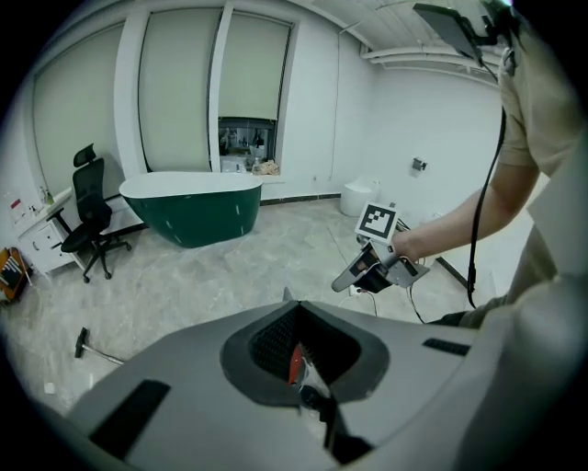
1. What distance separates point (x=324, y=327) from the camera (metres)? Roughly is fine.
0.08 metres
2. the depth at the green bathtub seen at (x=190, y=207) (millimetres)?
870 millimetres
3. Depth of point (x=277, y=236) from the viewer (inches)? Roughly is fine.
57 inches
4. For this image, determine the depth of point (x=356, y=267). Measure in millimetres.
243 millimetres
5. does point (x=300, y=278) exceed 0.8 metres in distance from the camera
Yes
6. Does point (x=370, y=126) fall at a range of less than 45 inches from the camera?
No
